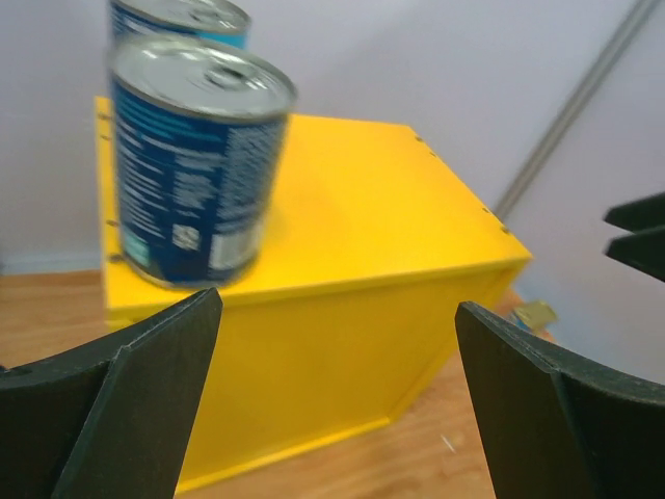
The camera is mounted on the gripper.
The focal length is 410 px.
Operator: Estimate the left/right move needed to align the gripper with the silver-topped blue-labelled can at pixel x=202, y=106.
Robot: Left 2.3 in
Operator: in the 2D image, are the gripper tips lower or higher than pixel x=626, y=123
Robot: Lower
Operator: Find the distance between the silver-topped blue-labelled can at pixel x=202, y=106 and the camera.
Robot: 6.5 in
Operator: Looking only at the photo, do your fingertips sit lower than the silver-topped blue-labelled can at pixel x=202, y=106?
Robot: Yes
